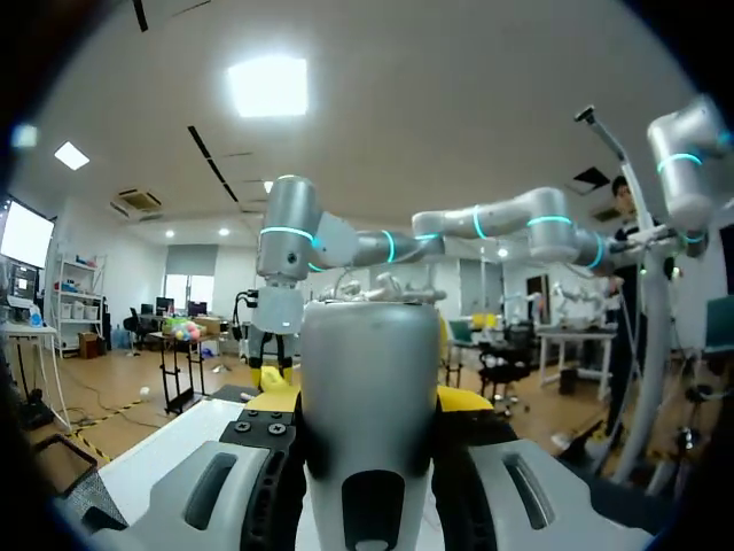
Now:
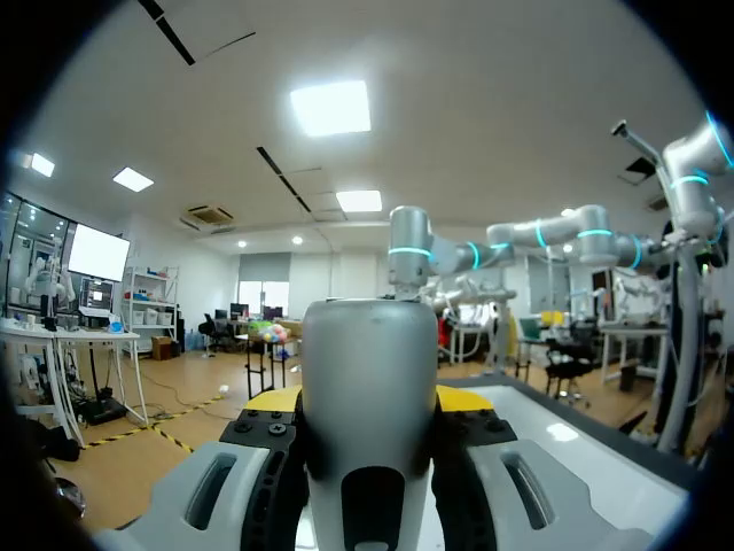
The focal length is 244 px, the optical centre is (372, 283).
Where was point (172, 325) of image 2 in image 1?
[98, 320]
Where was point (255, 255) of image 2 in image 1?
[182, 246]
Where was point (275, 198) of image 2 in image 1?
[203, 184]
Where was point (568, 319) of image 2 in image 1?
[501, 322]
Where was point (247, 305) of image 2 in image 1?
[172, 300]
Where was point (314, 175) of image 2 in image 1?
[244, 160]
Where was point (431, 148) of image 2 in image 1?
[367, 139]
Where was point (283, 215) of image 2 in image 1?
[211, 203]
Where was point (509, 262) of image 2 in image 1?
[437, 257]
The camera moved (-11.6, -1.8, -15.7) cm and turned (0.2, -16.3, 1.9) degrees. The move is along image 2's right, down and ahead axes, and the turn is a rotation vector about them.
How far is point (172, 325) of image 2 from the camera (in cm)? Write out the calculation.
Match in image 1: (98, 320)
Lens distortion: too large to triangulate
Depth ≈ 339.4 cm
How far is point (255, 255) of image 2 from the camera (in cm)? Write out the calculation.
Match in image 1: (182, 246)
Lens distortion: too large to triangulate
Depth ≈ 535.9 cm
